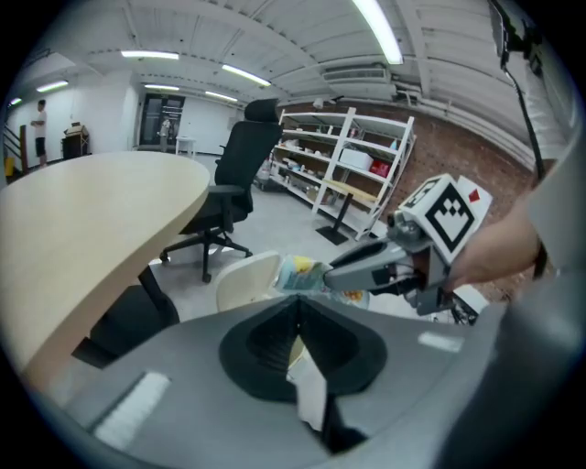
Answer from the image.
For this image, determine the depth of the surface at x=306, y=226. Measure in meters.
Looks like 1.895 meters.
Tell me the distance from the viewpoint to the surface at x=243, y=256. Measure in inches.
Depth: 41.7 inches.
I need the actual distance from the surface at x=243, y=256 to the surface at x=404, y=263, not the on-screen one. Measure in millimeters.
Roughly 1092 millimeters.
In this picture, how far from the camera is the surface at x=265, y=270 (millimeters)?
It's about 325 millimeters away.
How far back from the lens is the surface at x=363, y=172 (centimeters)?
Close to 177.5 centimeters.
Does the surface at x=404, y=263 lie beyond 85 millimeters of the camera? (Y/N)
Y
